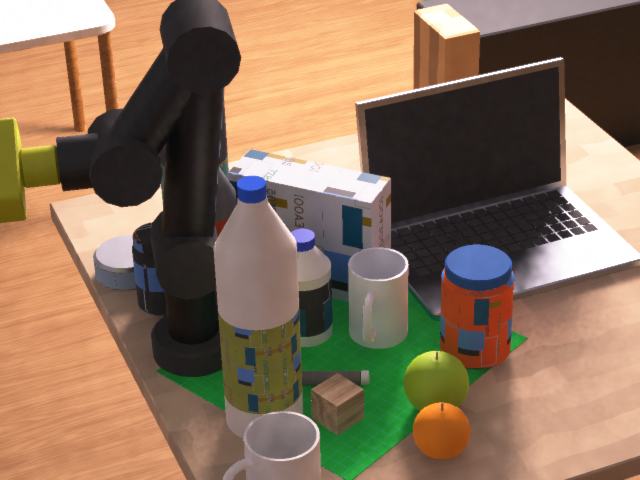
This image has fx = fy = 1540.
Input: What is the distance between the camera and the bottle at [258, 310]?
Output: 5.3 feet
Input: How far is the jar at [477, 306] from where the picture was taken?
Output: 5.8 feet
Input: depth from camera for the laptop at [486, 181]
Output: 6.8 feet
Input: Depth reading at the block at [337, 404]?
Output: 5.6 feet
